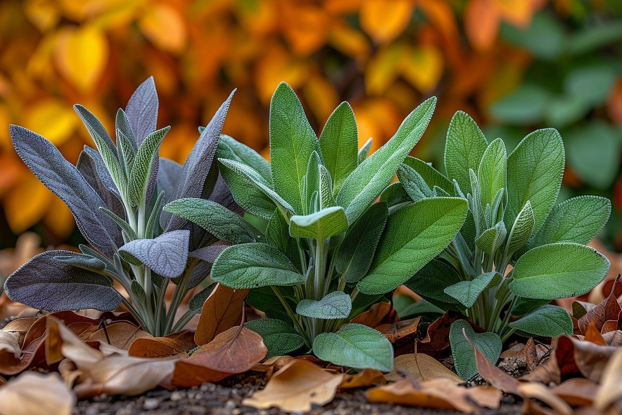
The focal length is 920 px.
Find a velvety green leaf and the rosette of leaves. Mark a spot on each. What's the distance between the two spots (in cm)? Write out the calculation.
Velvety green leaf: pixel (289, 146), depth: about 54.8 cm
Rosette of leaves: pixel (326, 232), depth: about 49.9 cm
Difference in the image plane: about 5.4 cm
Depth difference = 54.8 - 49.9 = 4.9 cm
Distance = sqrt(difference in the image plane^2 + depth difference^2) = sqrt(5.4^2 + 4.9^2) = 7.3 cm
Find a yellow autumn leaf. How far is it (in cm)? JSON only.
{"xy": [81, 56], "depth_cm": 101.6}
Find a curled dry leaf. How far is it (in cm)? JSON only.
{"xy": [221, 358], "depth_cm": 50.6}
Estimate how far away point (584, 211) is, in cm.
55.6
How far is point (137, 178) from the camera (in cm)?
53.2
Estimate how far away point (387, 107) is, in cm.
118.5
